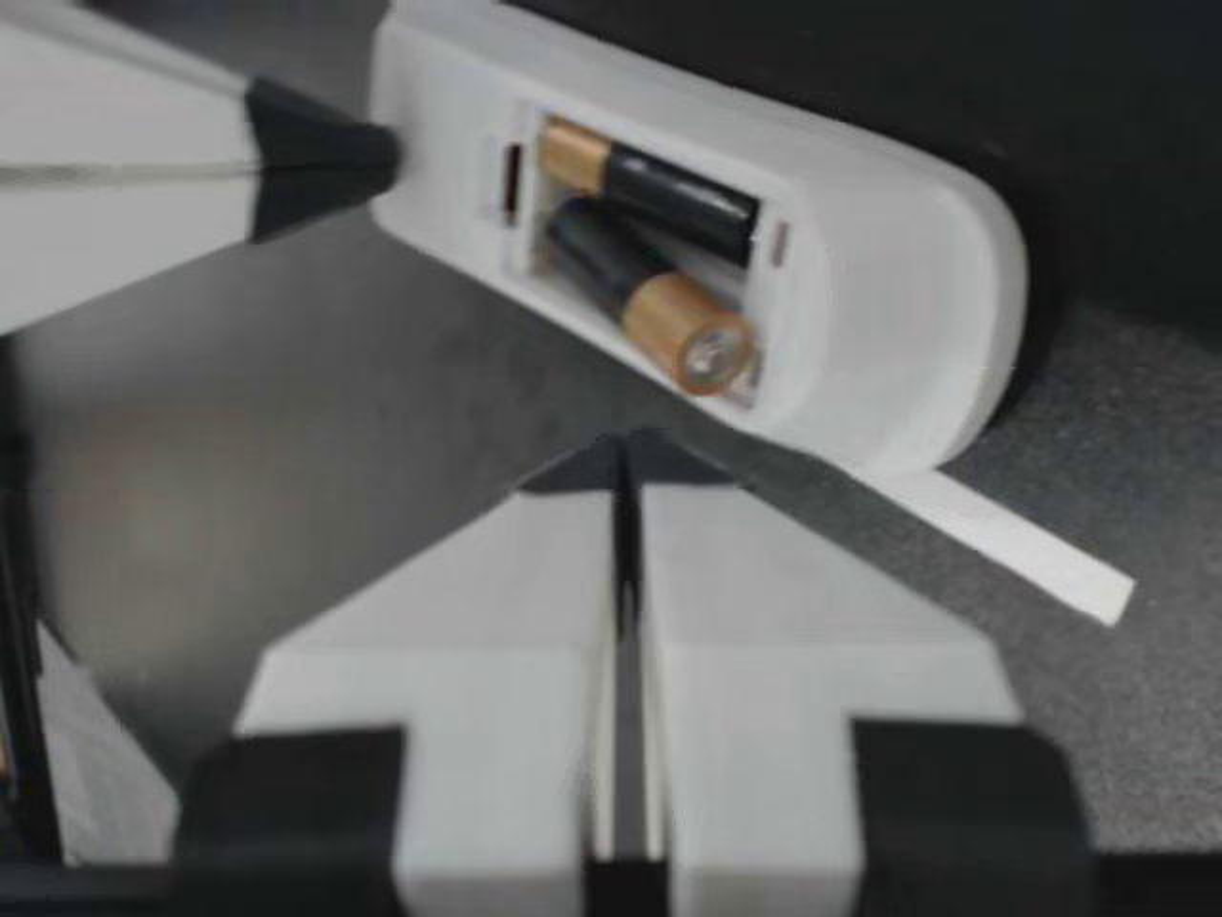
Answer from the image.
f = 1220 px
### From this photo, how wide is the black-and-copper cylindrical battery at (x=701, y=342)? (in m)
0.013 metres or so.

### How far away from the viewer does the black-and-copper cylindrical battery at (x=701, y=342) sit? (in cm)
The black-and-copper cylindrical battery at (x=701, y=342) sits about 17.9 centimetres away.

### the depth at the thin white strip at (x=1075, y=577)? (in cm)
18.1 centimetres, roughly.

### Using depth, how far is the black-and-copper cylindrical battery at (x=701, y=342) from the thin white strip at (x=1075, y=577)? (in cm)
Around 6.6 centimetres.

